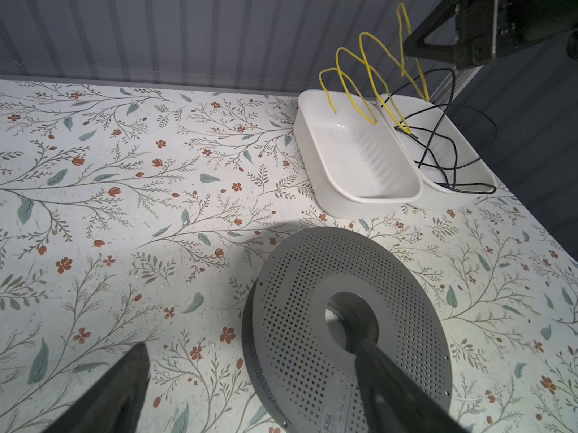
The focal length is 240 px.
<question>Hey, if someone wanted to slide the white tray at (362, 173) so it lines up with the gripper, would they push it right or left in the photo?</question>
<answer>left</answer>
<question>Relative to the gripper, is the grey perforated spool on the right or the left in this photo?</question>
<answer>right</answer>
<question>Is the white tray at (362, 173) at a larger or smaller distance from the camera than the grey perforated spool? Say farther or closer.</question>
<answer>farther</answer>
<question>which way does the white tray at (362, 173) move in the image to get to the grey perforated spool, up or down?</question>
<answer>down</answer>
